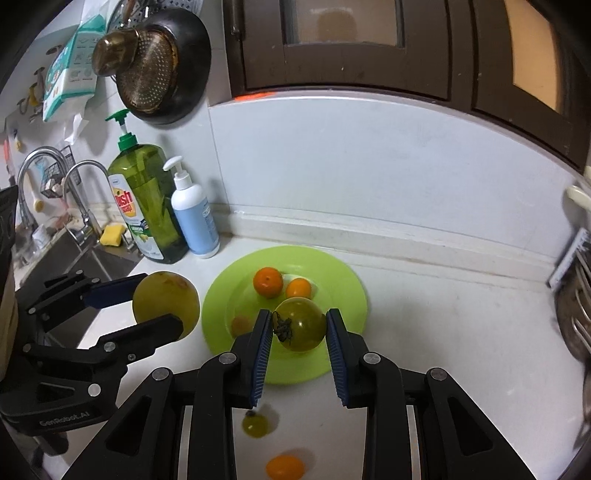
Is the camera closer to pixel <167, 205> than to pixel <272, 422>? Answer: No
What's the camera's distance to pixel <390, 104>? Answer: Looks like 22.5 centimetres.
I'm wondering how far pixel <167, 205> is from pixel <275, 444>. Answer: That's roughly 37.8 centimetres.
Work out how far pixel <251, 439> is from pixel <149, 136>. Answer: I'd say 52.1 centimetres.
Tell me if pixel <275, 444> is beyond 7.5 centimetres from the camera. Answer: Yes
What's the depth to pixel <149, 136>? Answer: Estimated at 33.8 centimetres.
